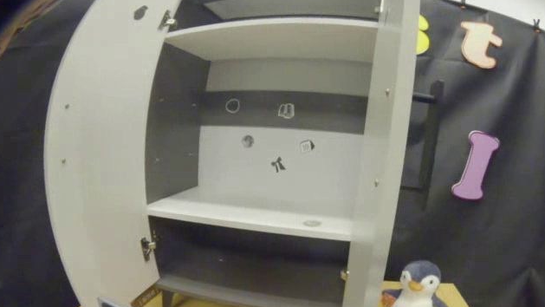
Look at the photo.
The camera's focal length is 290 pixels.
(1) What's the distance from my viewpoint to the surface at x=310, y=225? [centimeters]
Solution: 52.3 cm
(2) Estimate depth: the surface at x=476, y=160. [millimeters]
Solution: 860 mm
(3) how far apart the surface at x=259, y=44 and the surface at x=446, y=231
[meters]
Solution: 1.002 m
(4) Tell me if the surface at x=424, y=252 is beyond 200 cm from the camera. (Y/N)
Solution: N
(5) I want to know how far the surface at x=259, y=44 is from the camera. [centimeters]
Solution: 65.8 cm
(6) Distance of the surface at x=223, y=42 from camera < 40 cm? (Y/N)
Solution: N
